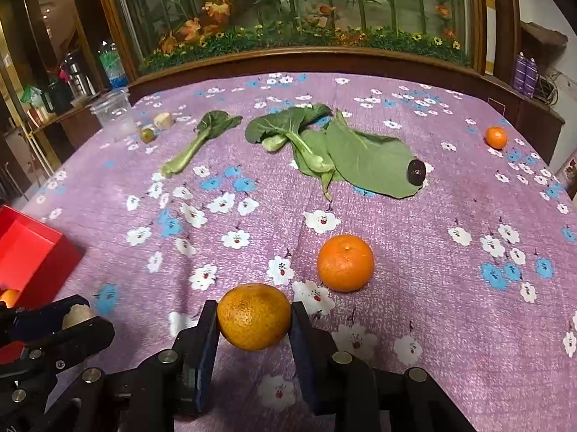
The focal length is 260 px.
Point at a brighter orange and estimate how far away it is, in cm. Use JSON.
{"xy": [345, 263], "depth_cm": 13.3}
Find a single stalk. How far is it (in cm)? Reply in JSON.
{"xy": [197, 140], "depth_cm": 29.8}
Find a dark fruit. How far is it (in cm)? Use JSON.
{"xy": [417, 172], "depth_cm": 18.8}
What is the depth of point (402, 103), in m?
0.320
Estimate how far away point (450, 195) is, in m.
0.181
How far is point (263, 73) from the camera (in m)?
1.001
